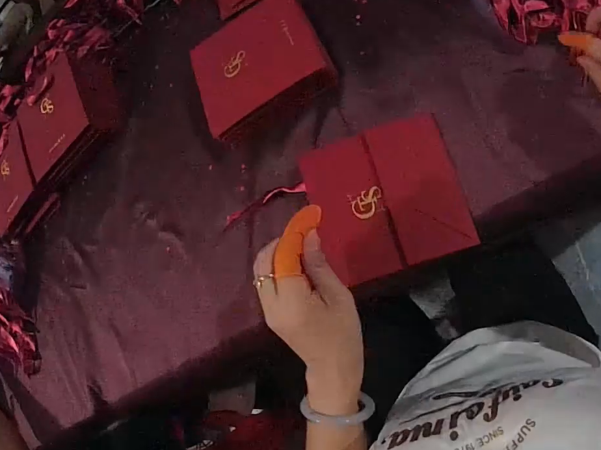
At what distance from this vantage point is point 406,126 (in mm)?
377

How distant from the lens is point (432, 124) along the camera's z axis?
0.37 meters

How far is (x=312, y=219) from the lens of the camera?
11.75 inches

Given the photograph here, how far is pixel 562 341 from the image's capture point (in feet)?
1.34

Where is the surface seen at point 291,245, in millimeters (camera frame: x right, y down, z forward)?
(-6, 14, 286)

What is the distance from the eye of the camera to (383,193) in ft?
1.21

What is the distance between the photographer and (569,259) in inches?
36.66

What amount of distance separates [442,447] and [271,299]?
161 millimetres

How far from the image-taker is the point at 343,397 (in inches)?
11.88

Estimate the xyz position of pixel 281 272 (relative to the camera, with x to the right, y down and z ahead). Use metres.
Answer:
(-0.013, 0.033, 0.281)

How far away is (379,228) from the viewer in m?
0.36

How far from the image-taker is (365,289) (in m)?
0.84

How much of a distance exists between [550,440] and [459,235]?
201 millimetres

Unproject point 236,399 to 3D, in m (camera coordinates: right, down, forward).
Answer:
(-0.198, 0.471, 1.028)
